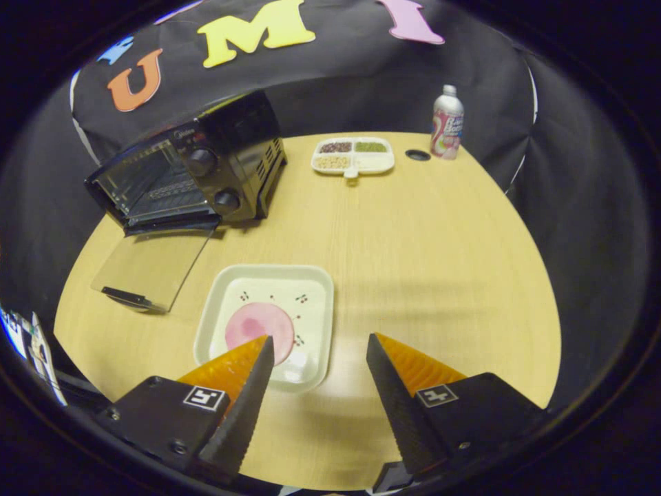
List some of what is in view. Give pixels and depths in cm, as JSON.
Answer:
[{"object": "white plate", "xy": [315, 317], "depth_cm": 20.9}]

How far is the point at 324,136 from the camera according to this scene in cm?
49.2

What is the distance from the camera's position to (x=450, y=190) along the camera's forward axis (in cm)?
31.0

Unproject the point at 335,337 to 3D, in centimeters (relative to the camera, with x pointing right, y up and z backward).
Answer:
(0.6, -9.8, -19.6)

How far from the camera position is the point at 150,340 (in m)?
0.201

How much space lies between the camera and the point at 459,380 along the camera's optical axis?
0.224 ft

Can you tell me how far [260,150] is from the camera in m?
0.299

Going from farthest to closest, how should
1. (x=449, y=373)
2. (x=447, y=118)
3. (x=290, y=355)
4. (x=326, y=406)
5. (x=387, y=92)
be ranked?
(x=387, y=92) → (x=447, y=118) → (x=290, y=355) → (x=326, y=406) → (x=449, y=373)

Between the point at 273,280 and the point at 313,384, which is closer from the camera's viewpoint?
the point at 313,384

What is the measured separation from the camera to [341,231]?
0.281 metres

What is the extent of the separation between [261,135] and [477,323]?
415mm

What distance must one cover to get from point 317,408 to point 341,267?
0.566 ft

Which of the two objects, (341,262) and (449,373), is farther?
(341,262)

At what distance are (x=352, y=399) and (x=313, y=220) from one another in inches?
9.92

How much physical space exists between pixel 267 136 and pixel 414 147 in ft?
1.021

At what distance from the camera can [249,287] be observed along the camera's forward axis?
240 millimetres

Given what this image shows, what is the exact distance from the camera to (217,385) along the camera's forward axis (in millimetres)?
73

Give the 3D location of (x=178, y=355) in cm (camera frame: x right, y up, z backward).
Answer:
(-18.4, -15.0, -18.8)
